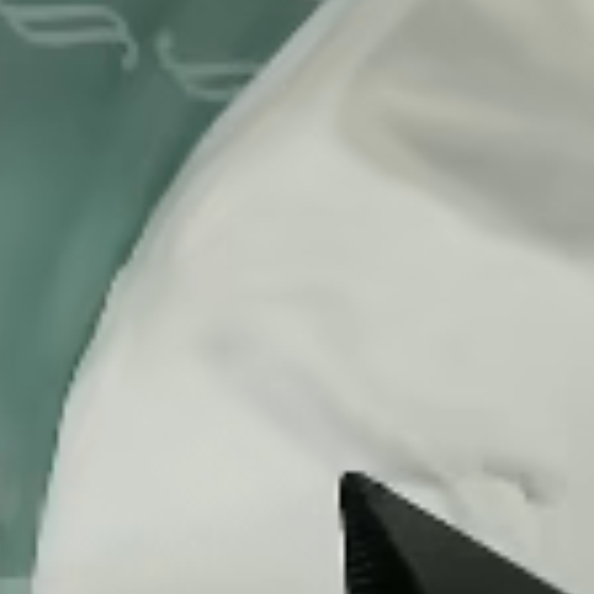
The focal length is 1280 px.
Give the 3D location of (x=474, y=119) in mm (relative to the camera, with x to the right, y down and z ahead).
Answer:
(38, -39, 282)

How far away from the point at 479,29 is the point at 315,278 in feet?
0.205

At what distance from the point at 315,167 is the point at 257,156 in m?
0.014

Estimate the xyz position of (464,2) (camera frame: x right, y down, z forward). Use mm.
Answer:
(34, -61, 267)

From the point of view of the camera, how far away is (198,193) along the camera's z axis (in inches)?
9.73

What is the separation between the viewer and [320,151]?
0.260 m

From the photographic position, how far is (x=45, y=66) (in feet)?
0.723

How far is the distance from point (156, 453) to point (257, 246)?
4.8 centimetres

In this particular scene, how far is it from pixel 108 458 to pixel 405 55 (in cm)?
10.2

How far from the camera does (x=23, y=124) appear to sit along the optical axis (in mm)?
222

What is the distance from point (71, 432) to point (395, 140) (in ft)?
0.298

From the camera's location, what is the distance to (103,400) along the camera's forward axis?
0.252m

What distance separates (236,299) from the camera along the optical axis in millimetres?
259

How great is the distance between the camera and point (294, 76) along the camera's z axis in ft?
0.825

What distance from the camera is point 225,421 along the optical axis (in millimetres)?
270

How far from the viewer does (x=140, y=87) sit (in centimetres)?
23.3

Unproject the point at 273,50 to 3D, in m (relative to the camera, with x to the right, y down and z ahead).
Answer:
(-0.005, -0.047, 0.247)
